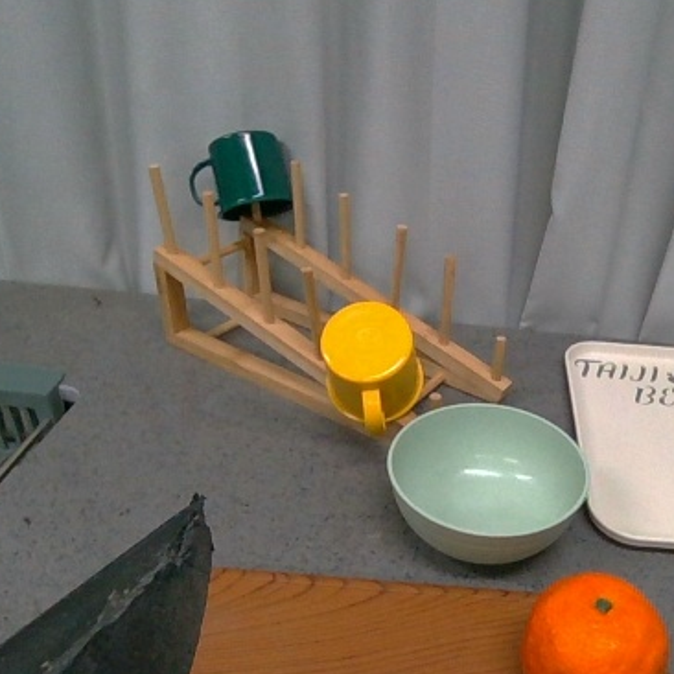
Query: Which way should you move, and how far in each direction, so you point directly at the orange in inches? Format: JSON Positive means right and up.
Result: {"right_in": 2.7, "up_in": -8.4}
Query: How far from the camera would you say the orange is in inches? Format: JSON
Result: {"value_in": 14.2}
